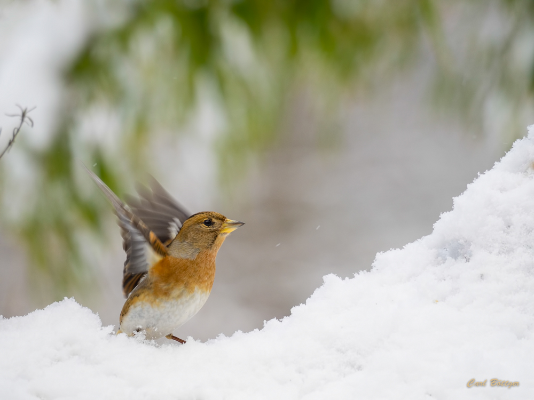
[request] Tell me if the brambling bird seen at (173,264) would slide into a 3 in opening without touching the sides.
[reply] yes
[request] Please report the distance between the lens and the brambling bird seen at (173,264). (in inches) Roughly is fine.
[reply] 18
